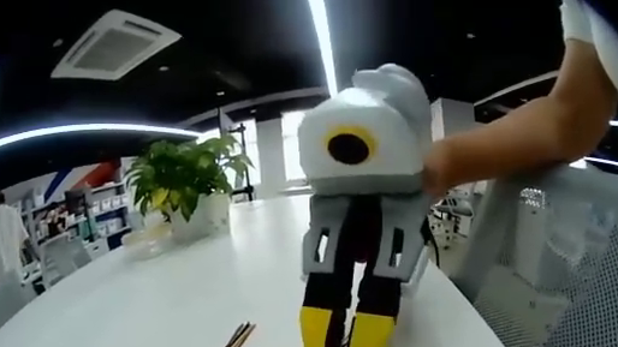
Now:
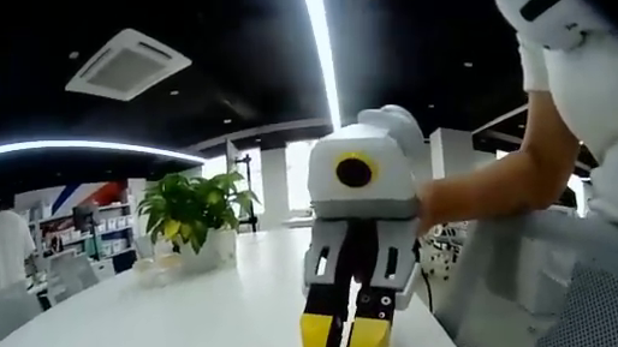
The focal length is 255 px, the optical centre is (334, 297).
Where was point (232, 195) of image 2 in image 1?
[224, 158]
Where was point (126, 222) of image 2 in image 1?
[121, 201]
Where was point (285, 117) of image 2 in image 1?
[280, 87]
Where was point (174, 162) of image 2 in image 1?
[167, 138]
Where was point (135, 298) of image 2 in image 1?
[124, 273]
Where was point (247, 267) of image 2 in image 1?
[241, 234]
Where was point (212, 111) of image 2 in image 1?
[204, 84]
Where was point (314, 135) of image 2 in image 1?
[310, 103]
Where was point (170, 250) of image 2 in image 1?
[160, 220]
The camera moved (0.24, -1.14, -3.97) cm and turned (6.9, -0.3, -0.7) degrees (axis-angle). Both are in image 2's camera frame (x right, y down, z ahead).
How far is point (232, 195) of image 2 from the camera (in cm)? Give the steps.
Match in image 1: (224, 158)
Lens distortion: too large to triangulate
Estimated depth ≈ 69.7 cm
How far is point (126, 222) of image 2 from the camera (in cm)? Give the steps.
Match in image 1: (121, 201)
Lens distortion: too large to triangulate
Estimated depth ≈ 406.4 cm
